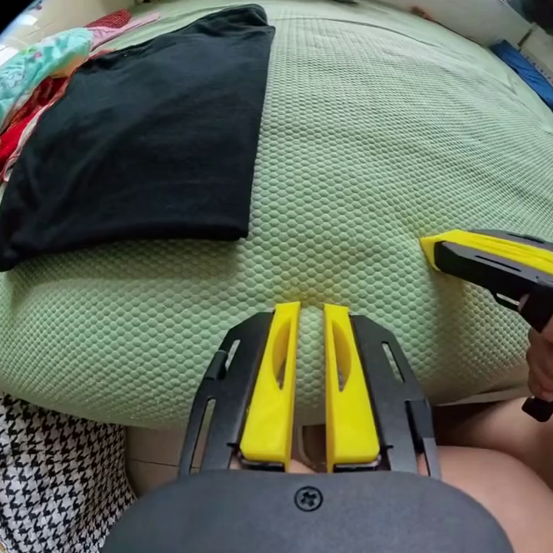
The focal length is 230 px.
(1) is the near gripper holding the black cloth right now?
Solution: No, the black cloth is lying flat on the bed, clear of the near gripper.
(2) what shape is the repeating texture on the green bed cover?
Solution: small honeycomb-like cells
(3) Looking at this photo, what's the depth of the spot at pixel (238, 197)?
Solution: 16.9 cm
(4) Tell me if the spot at pixel (154, 169) is farther away than the green bed located at (377, 165).
Solution: no
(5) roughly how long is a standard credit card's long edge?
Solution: about 8.6 cm
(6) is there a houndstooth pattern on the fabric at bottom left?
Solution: yes, houndstooth
